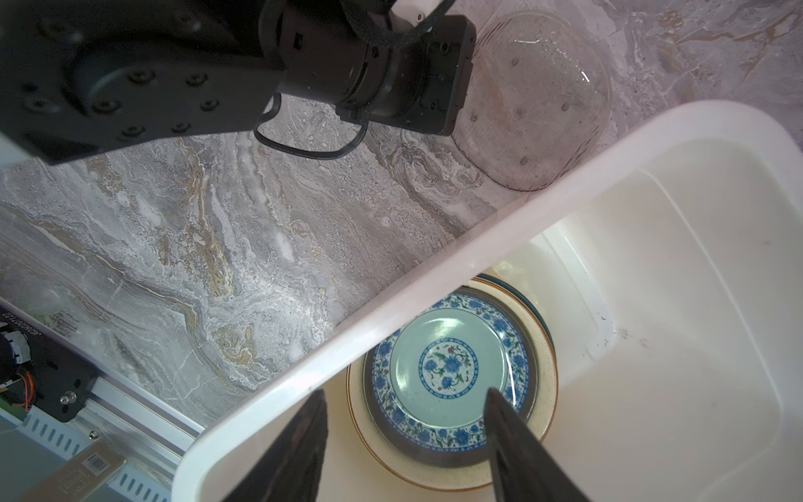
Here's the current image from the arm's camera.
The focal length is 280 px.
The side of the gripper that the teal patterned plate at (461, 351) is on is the right.
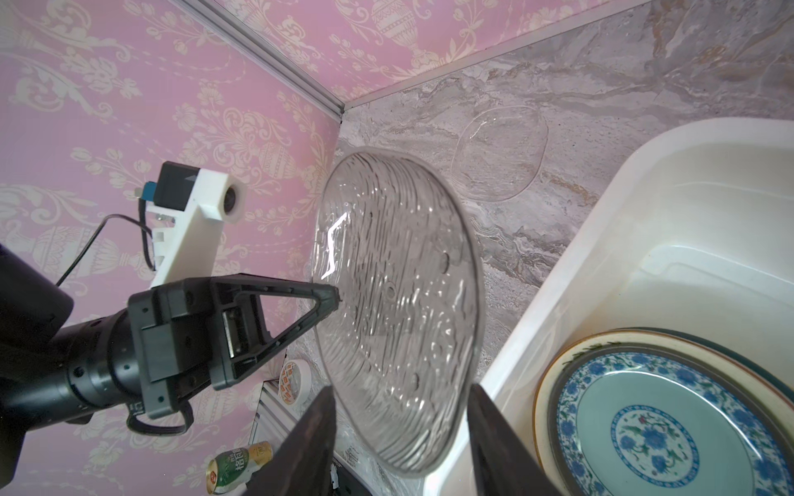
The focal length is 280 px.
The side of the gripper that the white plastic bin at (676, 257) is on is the right.
